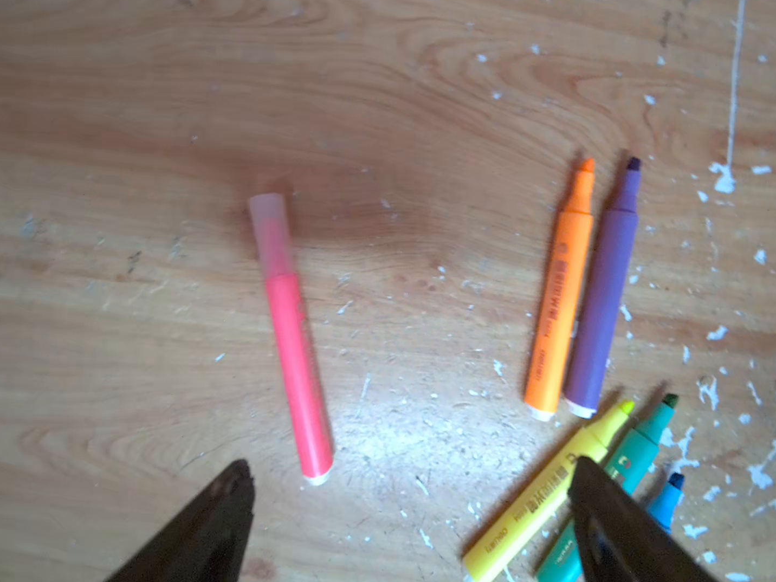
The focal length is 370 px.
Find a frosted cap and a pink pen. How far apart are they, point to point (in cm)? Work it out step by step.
Frosted cap: at (271, 228), depth ≈ 17.0 cm
Pink pen: at (299, 374), depth ≈ 17.5 cm
Offset across the image ≈ 6.6 cm
Depth offset = 17.5 − 17.0 = 0.5 cm
Straight-line distance = √(offset across the image² + depth offset²) = √(6.6² + 0.5²) = 6.6 cm
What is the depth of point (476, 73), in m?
0.178
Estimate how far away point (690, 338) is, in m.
0.197
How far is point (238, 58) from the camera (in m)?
0.170
